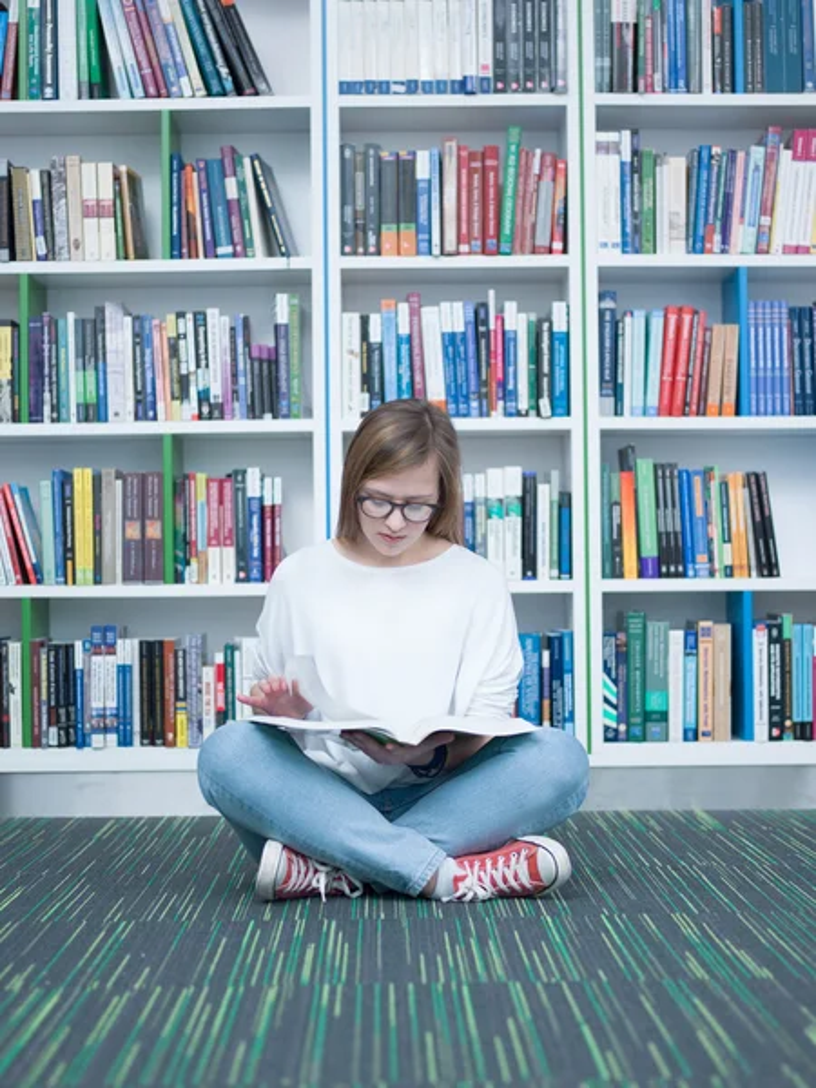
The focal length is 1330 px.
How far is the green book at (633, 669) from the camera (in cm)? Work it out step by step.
Edge pixels: (635, 612), (634, 741)
Actual span ≈ 30.1 cm
Span in pixels = sqrt((635 - 634)^2 + (741 - 612)^2) = 129 px
Distance = focal length * actual span / span in pixels = 1330 * 30.1 / 129 = 310.3 cm
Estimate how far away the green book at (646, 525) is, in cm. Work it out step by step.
Edge pixels: (643, 458), (650, 578)
Actual span ≈ 28.1 cm
Span in pixels = sqrt((650 - 643)^2 + (578 - 458)^2) = 120 px
Distance = focal length * actual span / span in pixels = 1330 * 28.1 / 120 = 311.4 cm
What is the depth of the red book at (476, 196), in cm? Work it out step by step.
Edge pixels: (476, 151), (476, 253)
Actual span ≈ 24.0 cm
Span in pixels = 253 - 151 = 102 px
Distance = focal length * actual span / span in pixels = 1330 * 24.0 / 102 = 312.9 cm
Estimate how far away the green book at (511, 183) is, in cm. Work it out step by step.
Edge pixels: (513, 127), (504, 254)
Actual span ≈ 29.8 cm
Span in pixels = sqrt((513 - 504)^2 + (254 - 127)^2) = 127 px
Distance = focal length * actual span / span in pixels = 1330 * 29.8 / 127 = 312.1 cm
